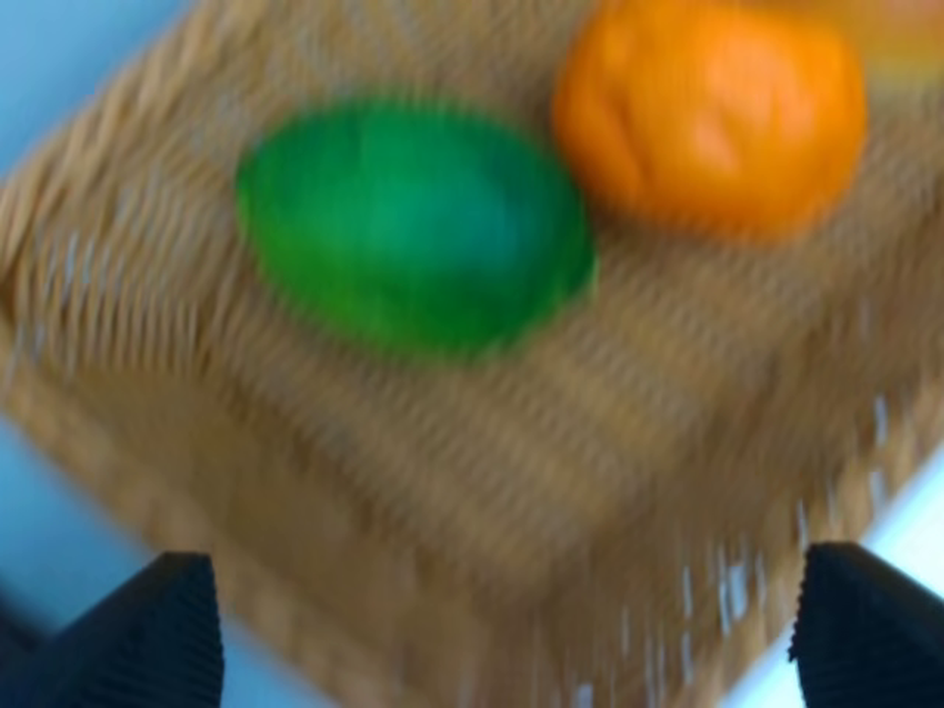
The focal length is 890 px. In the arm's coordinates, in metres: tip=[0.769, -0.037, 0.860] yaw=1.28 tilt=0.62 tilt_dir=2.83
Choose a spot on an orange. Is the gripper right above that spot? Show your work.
Orange: at (716, 111)
Where the gripper would land: (485, 565)
Gap right in the image: about 0.042 m
Gap up in the image: about 0.085 m
Image right, in the arm's axes = (cos(yaw), sin(yaw)) = (cos(1.28), sin(1.28)) = (0.287, 0.958)
Image up, in the arm's axes = (-sin(yaw), cos(yaw)) = (-0.958, 0.287)
Move = gap right * image right + gap up * image up = 0.042 * (0.287, 0.958) + 0.085 * (-0.958, 0.287) = (-0.069, 0.065) m
Target = tip + move = (0.769, -0.037) + (-0.069, 0.065) = (0.700, 0.028) m
Distance to move = sqrt((-0.069)^2 + 0.065^2) = 0.095 m
Lined up (within 0.02 m)? 0.095 >= 0.02, so no
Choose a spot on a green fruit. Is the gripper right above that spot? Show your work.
Green fruit: at (413, 221)
Where the gripper would land: (485, 565)
Gap right in the image: about -0.017 m
Gap up in the image: about 0.076 m
Image right, in the arm's axes = (cos(yaw), sin(yaw)) = (cos(1.28), sin(1.28)) = (0.287, 0.958)
Image up, in the arm's axes = (-sin(yaw), cos(yaw)) = (-0.958, 0.287)
Move = gap right * image right + gap up * image up = -0.017 * (0.287, 0.958) + 0.076 * (-0.958, 0.287) = (-0.078, 0.006) m
Target = tip + move = (0.769, -0.037) + (-0.078, 0.006) = (0.691, -0.031) m
Distance to move = sqrt((-0.078)^2 + 0.006^2) = 0.078 m
Lined up (within 0.02 m)? 0.078 >= 0.02, so no
